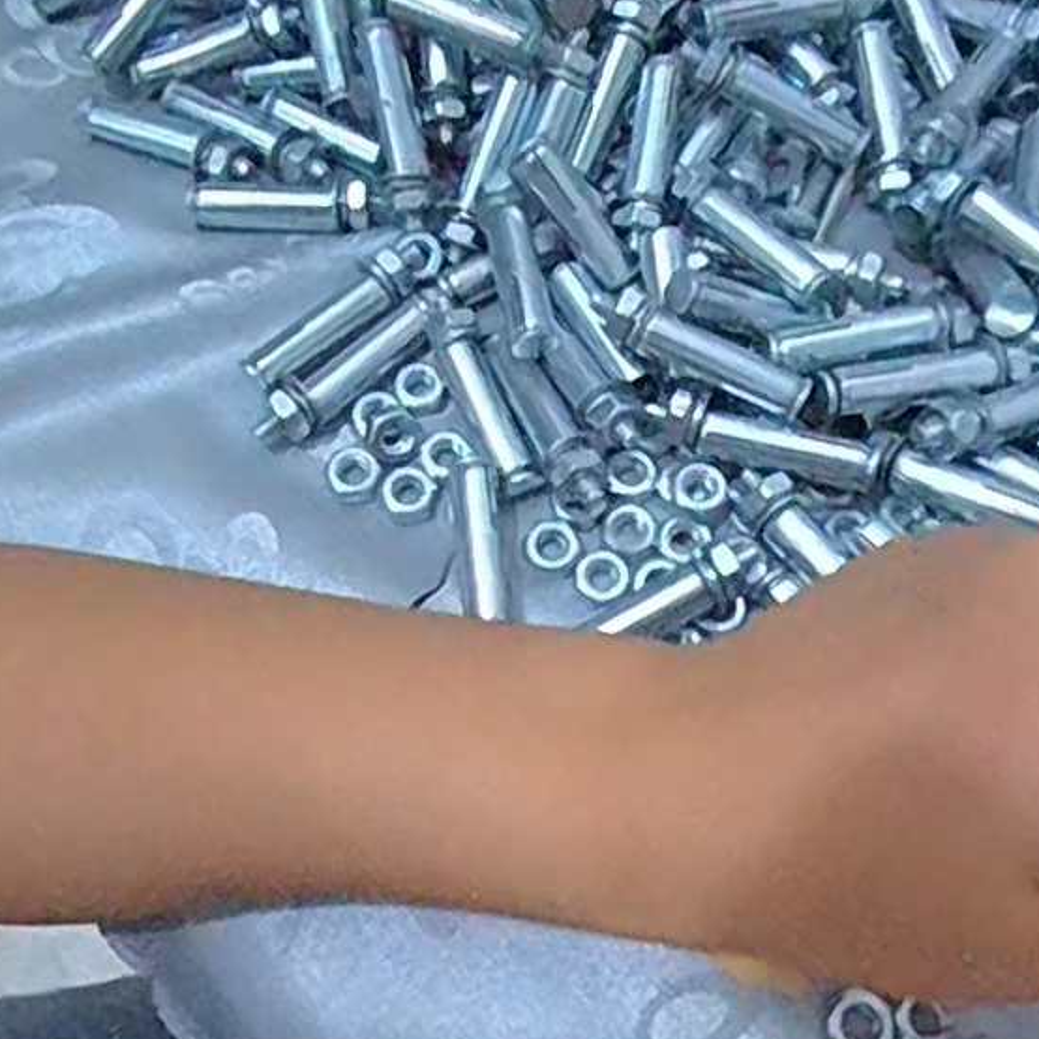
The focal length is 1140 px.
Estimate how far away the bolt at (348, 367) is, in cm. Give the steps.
Endpoints: (260, 442), (441, 290)
Physical size: about 6.1 cm
Size in pixels = sqrt((441 - 260)^2 + (442 - 290)^2) = 236 px
Distance = focal length * physical size / size in pixels = 1140 * 6.1 / 236 = 29.5 cm
